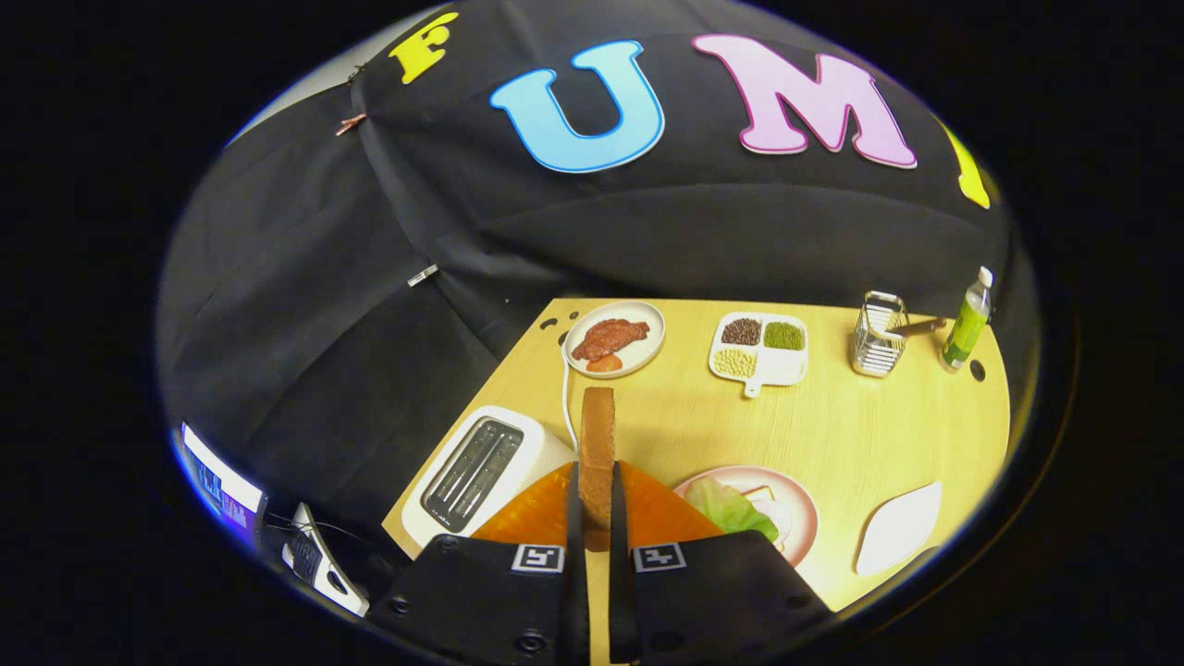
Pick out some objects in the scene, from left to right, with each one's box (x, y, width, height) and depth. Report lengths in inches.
white toaster: [401, 406, 175, 143]; 10.8 in
white round plate: [563, 302, 102, 77]; 21.6 in
cooked meat: [572, 319, 77, 43]; 23.1 in
pink plate: [674, 465, 145, 101]; 9.4 in
green lettuce leaf: [684, 477, 94, 65]; 10.0 in
white divided tray: [709, 312, 99, 86]; 16.1 in

